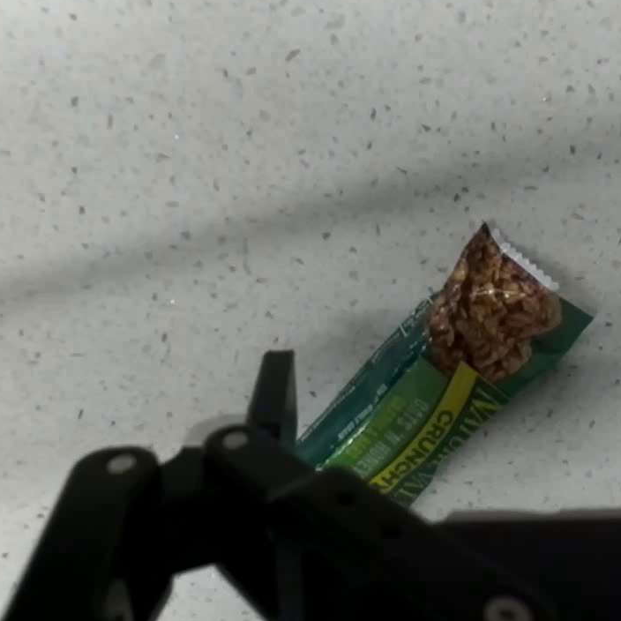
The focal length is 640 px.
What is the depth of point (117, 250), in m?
0.199
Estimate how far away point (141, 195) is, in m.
0.195
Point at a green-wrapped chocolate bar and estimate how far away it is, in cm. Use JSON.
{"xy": [488, 333], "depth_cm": 20.1}
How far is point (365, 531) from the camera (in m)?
0.083
